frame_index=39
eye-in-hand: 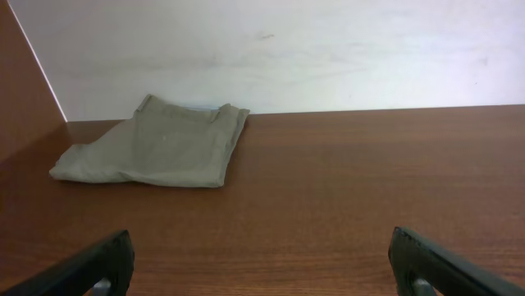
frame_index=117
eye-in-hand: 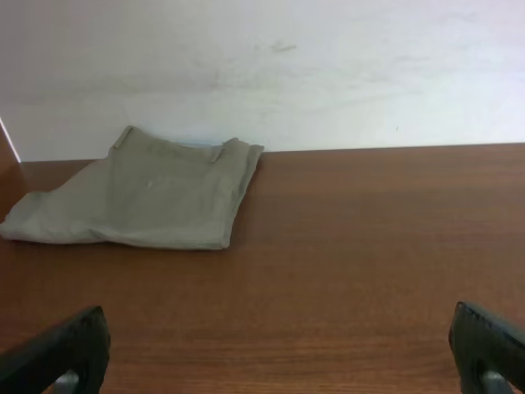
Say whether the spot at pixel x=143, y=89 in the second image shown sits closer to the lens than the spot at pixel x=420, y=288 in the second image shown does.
no

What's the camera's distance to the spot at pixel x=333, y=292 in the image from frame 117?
336 millimeters or so.

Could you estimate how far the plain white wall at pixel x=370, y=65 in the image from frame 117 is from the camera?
Its depth is about 552 millimeters.

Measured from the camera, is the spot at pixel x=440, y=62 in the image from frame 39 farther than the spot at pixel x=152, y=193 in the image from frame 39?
yes

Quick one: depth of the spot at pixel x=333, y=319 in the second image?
Estimated at 309 millimeters.

